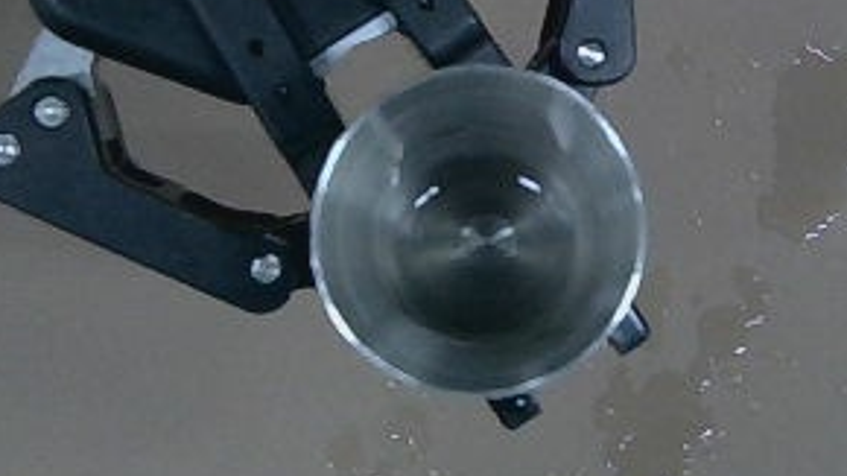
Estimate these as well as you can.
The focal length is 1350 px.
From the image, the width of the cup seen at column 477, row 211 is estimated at 0.05 m.
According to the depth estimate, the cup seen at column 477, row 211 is 0.22 m from the camera.
